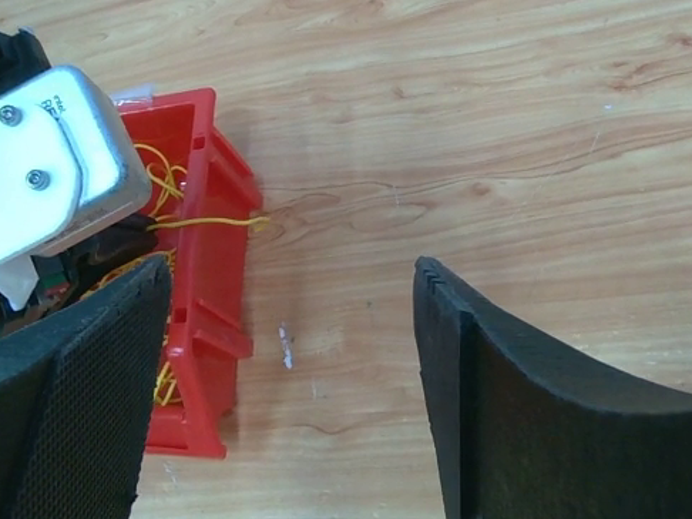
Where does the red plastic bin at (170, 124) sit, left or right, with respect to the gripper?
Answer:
Left
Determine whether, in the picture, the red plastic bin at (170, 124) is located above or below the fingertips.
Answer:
Above
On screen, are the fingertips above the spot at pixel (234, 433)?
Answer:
Yes
